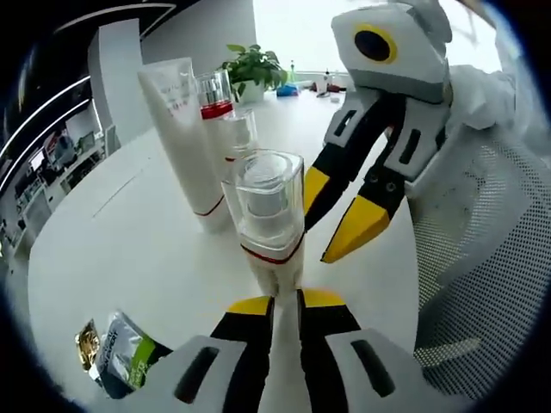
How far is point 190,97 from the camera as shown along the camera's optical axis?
4.93 inches

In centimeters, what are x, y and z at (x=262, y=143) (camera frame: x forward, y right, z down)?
(39.0, -3.7, -14.2)

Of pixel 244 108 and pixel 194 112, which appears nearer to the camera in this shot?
pixel 194 112

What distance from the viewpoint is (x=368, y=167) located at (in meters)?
0.29

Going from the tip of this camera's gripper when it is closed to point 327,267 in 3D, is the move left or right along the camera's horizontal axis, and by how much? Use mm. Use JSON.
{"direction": "right", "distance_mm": 49}

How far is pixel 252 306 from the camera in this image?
87 millimetres

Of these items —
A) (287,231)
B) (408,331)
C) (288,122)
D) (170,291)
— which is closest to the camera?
(287,231)

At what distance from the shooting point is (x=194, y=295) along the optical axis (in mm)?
147

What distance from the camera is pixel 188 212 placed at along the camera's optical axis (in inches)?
9.28

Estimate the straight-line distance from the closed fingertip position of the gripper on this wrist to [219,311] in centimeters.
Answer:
6.6

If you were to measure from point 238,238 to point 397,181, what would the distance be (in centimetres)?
16.5

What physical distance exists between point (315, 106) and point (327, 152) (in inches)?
27.20

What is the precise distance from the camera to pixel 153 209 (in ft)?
0.82

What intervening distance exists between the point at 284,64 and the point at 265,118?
6.700ft

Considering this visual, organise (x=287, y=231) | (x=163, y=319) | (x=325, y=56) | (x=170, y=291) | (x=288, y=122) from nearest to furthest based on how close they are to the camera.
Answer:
(x=287, y=231)
(x=163, y=319)
(x=170, y=291)
(x=288, y=122)
(x=325, y=56)

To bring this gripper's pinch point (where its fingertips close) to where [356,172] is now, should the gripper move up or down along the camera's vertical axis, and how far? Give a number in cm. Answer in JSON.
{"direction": "up", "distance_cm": 7.7}

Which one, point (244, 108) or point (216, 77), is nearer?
point (216, 77)

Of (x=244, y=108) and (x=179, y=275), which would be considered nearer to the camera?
(x=179, y=275)

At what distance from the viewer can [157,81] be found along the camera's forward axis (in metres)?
0.09

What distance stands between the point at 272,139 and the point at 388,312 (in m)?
0.39

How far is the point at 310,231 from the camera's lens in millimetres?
196

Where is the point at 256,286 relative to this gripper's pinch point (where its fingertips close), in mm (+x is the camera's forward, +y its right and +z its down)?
(29, -18, 23)

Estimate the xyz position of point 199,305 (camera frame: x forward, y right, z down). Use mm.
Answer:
(140, -74, 91)

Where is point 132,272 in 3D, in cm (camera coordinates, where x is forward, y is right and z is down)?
(16.2, -18.4, 8.3)

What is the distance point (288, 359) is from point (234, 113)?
21.1 centimetres

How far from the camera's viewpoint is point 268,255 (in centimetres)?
7.4

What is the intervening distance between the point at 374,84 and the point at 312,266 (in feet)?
0.55
